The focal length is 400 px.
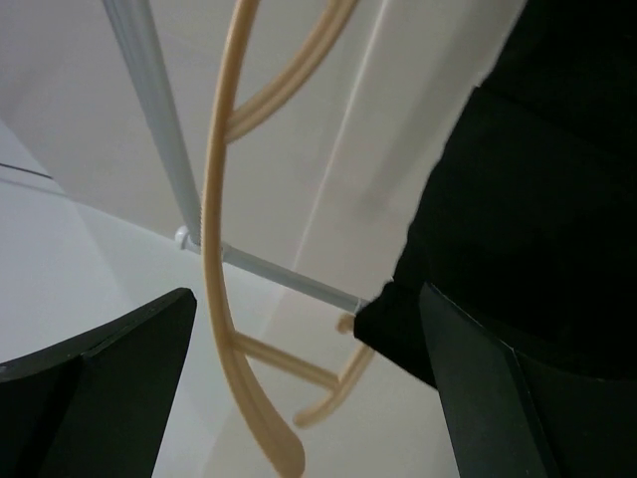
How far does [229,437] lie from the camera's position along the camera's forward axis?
87.7cm

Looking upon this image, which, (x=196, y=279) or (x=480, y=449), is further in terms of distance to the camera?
(x=196, y=279)

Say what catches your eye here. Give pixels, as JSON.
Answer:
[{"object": "trousers", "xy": [537, 169]}, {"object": "hanger", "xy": [214, 249]}, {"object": "metal rack pole", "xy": [159, 129]}]

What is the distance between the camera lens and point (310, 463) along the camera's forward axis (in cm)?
89.6

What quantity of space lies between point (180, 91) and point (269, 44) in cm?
19.2

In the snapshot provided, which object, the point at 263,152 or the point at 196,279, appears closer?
the point at 263,152

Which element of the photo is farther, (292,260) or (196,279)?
(196,279)

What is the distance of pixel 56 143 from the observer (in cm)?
89.2

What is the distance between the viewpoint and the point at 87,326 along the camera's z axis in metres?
0.95

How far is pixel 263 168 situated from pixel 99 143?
43.6cm

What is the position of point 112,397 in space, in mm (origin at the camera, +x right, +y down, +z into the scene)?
(-48, 36, 90)

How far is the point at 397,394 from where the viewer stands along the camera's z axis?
3.254ft

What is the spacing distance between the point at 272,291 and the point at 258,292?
36 mm

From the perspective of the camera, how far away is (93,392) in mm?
83

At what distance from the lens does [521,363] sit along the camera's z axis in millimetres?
75

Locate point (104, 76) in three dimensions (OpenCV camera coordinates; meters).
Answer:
(-0.334, -0.256, 0.601)

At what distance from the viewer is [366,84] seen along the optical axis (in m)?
0.39

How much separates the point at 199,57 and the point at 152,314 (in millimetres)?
430
